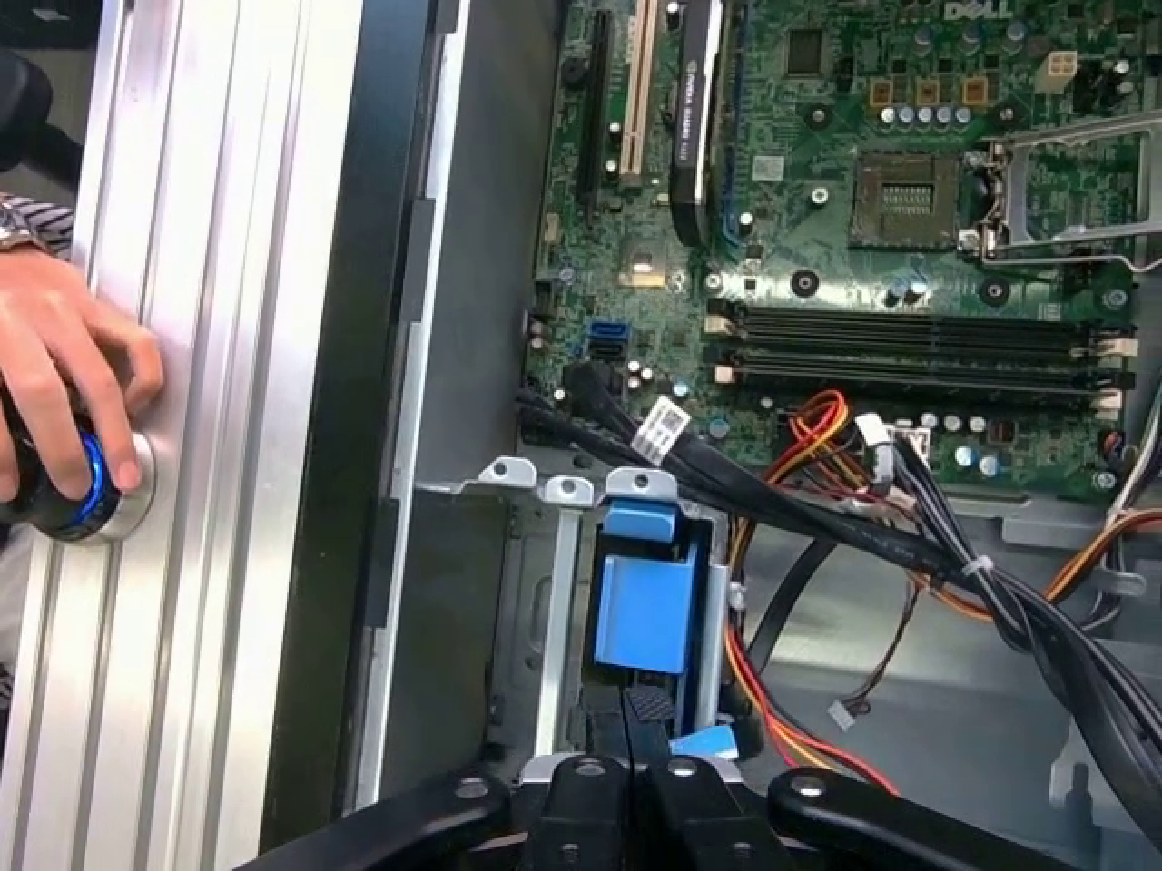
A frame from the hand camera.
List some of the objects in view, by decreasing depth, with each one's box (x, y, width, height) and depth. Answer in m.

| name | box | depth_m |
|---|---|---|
| green computer motherboard | [527, 0, 633, 499] | 0.316 |
| metal CPU socket bracket | [960, 111, 202, 163] | 0.291 |
| orange wire | [933, 510, 229, 112] | 0.263 |
| orange wire | [790, 401, 76, 87] | 0.253 |
| orange wire | [730, 390, 120, 182] | 0.240 |
| orange wire | [724, 641, 109, 128] | 0.236 |
| black cable bundle | [517, 363, 645, 486] | 0.188 |

